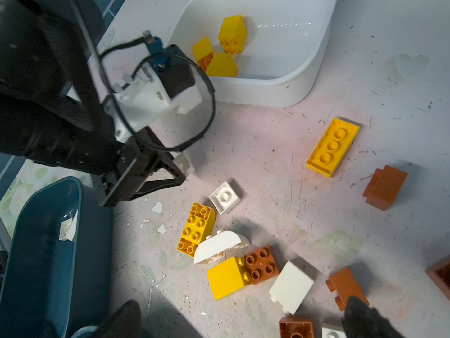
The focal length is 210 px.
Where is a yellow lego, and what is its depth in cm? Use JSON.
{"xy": [331, 148], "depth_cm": 25.0}
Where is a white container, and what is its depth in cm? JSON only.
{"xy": [288, 20], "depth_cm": 32.9}
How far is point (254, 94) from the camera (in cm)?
27.9
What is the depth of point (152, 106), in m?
0.203
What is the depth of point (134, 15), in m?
0.550
